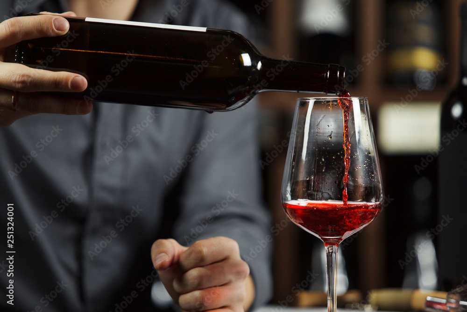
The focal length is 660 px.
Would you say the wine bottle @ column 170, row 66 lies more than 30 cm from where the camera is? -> Yes
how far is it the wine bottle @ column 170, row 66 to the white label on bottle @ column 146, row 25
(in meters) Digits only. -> 0.043
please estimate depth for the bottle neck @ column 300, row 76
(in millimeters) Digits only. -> 606
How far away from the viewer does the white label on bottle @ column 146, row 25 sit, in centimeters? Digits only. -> 59.6
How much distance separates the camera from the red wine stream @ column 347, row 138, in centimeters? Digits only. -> 57.9
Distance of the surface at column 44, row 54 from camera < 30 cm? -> No
